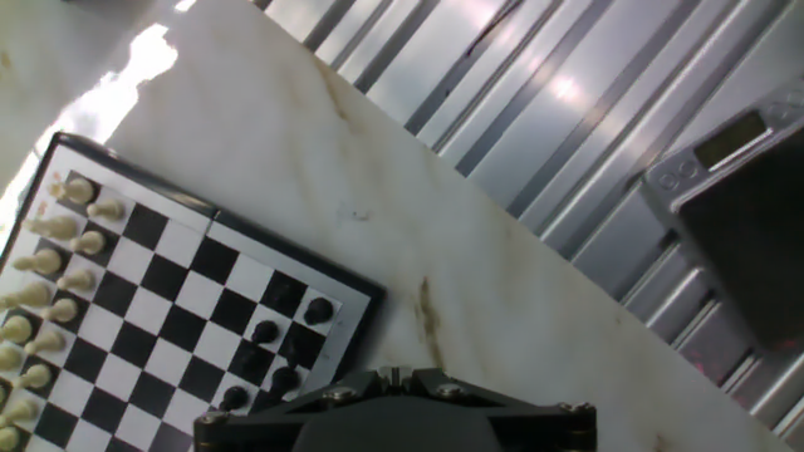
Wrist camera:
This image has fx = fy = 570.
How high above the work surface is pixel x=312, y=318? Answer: 1.9 centimeters
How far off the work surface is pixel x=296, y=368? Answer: 1.5 centimeters
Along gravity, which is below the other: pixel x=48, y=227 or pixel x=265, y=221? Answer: Pixel x=265, y=221
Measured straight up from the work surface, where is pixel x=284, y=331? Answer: 1.5 centimeters
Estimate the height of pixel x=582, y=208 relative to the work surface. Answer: 0.0 centimeters
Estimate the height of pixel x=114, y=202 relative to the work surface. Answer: 1.5 centimeters
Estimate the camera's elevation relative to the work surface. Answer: 34.5 centimeters
